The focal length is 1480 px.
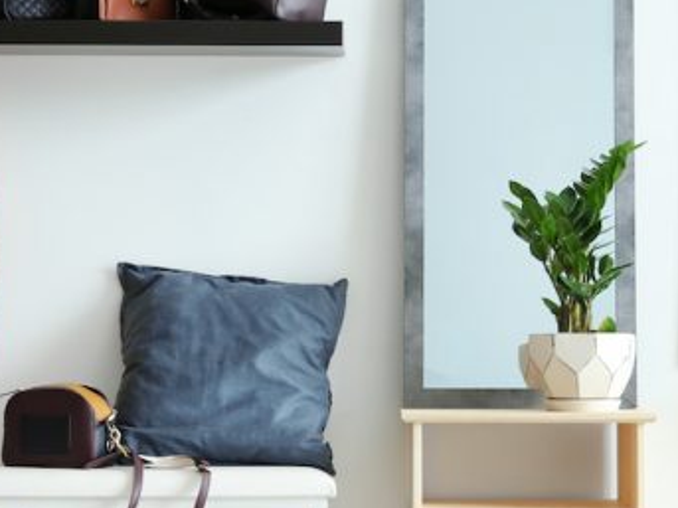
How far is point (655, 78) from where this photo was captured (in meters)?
3.25

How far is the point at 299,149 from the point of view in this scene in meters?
3.22

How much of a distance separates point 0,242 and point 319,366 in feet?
2.46

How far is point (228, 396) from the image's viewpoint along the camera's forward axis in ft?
9.75

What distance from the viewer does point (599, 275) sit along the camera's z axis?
2.93 metres

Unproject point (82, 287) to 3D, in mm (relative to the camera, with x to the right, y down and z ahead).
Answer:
(-559, 73, 3200)

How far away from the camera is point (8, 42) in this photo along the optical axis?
2960 mm

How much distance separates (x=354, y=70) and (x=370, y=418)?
757mm

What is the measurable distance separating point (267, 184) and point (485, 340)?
1.90 ft

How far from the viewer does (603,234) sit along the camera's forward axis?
10.5ft

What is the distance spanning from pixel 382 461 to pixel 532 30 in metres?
0.99

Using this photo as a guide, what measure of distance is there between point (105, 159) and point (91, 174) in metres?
0.05

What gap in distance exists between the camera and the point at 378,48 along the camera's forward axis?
10.6ft

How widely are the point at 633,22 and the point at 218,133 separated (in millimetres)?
935

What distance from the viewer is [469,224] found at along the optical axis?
125 inches

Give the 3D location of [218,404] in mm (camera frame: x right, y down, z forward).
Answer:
(-243, 302, 2964)

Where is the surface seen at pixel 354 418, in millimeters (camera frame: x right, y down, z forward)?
(34, 355, 3192)

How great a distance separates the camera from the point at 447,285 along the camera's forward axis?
317 cm
